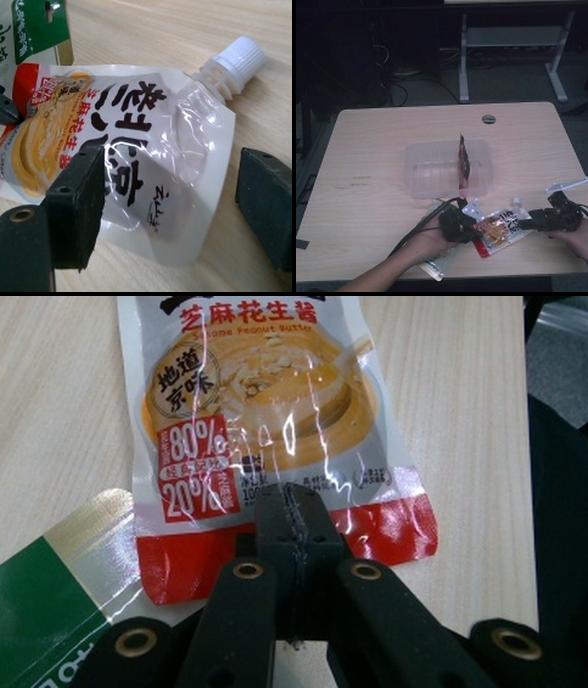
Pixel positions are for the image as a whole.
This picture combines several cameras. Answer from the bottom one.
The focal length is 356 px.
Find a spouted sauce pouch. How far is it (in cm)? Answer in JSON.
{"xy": [267, 426], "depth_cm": 10.6}
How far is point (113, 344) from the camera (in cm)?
12.9
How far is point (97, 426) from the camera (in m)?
0.119
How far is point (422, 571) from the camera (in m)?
0.115
